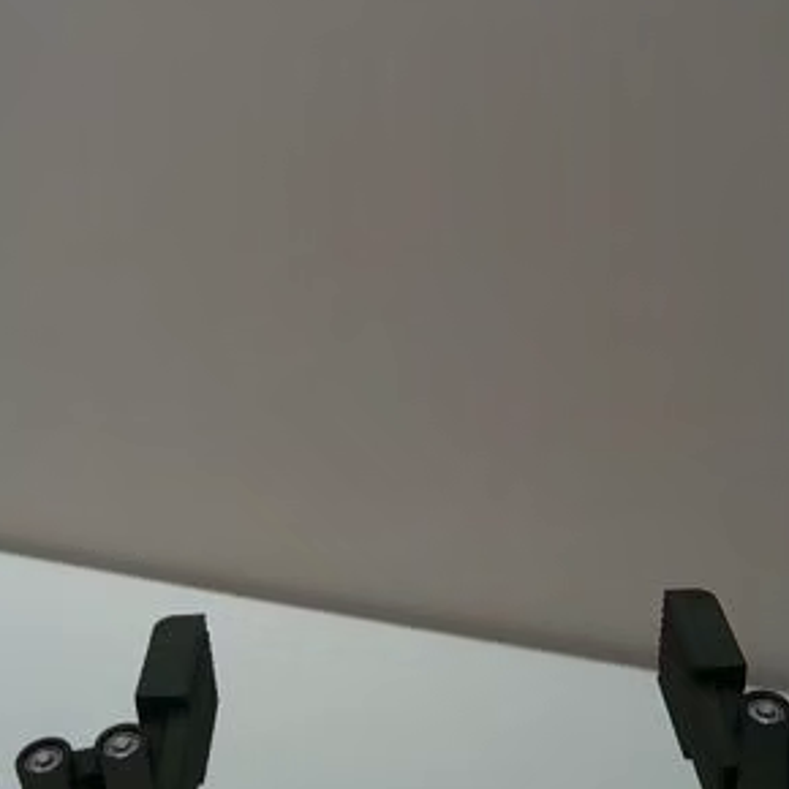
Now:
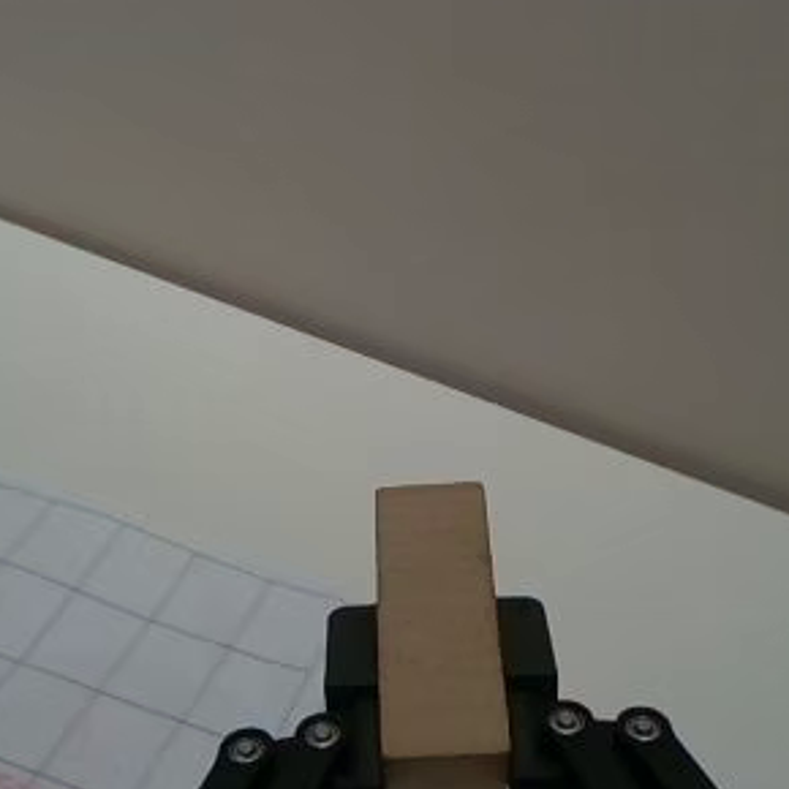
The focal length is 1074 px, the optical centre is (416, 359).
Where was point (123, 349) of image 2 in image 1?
[39, 644]
